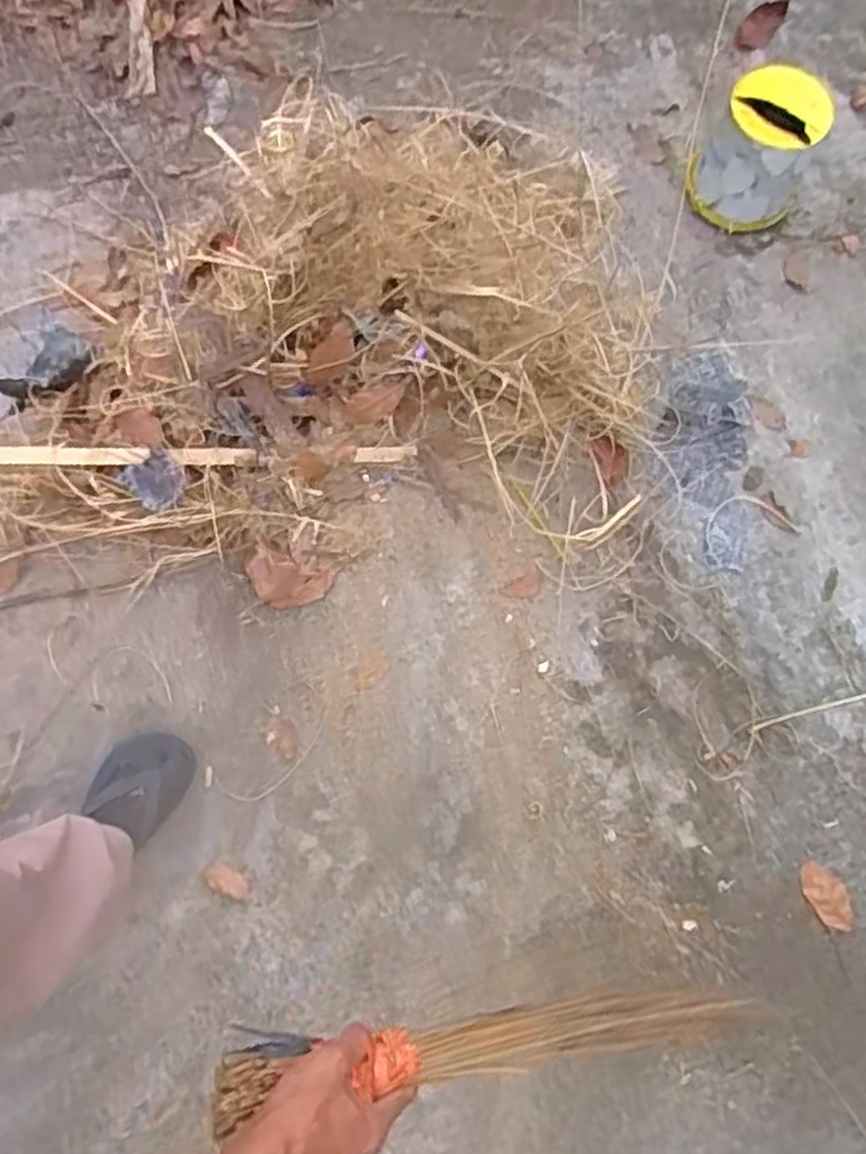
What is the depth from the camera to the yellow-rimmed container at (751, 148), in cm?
115.2
